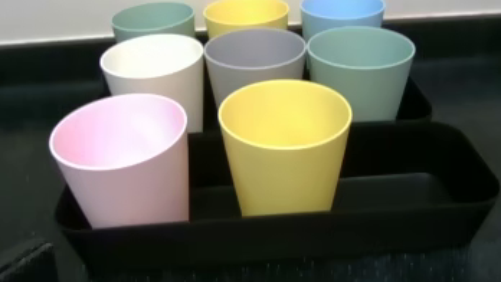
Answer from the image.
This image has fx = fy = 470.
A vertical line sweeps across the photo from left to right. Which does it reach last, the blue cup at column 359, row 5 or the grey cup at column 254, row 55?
The blue cup

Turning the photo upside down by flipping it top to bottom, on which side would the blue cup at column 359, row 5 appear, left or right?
Right

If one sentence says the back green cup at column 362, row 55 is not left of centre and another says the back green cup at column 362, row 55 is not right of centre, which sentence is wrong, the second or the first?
The second

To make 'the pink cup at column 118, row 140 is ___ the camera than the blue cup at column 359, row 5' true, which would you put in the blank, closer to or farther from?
Closer to

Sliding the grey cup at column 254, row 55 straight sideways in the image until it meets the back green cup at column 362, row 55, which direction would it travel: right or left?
Right

